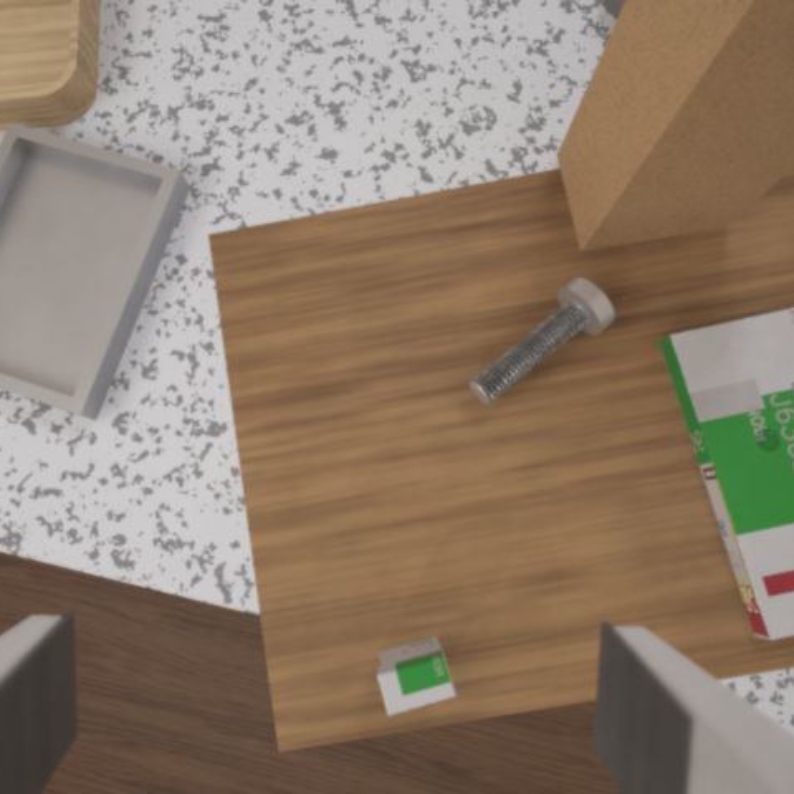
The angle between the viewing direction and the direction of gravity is 11°.
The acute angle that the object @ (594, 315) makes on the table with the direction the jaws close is 40°.
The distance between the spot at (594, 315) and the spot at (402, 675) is 19.8 cm.
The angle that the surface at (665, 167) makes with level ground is 90°.
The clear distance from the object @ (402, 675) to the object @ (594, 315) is 12.0 cm.
